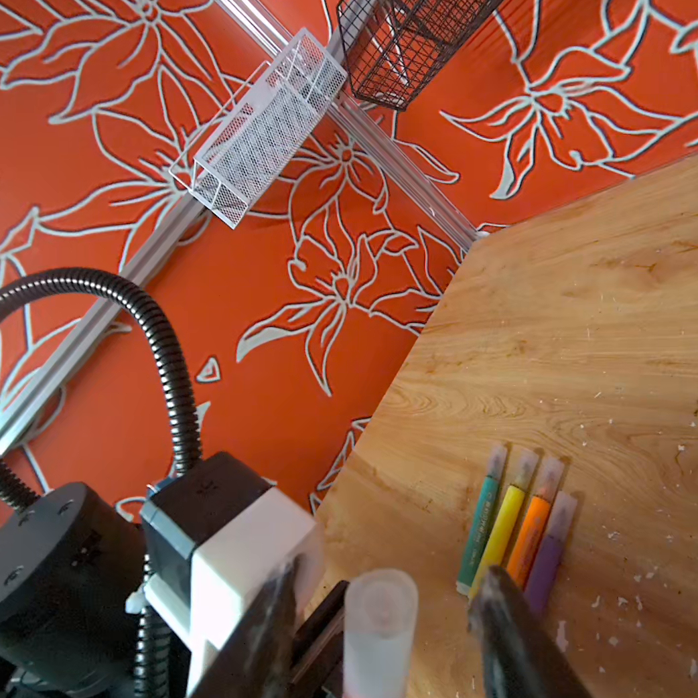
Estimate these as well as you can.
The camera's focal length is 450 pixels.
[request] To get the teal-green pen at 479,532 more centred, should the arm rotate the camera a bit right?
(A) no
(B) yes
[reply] (B)
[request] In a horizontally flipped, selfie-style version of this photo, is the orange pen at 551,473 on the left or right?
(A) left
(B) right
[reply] (A)
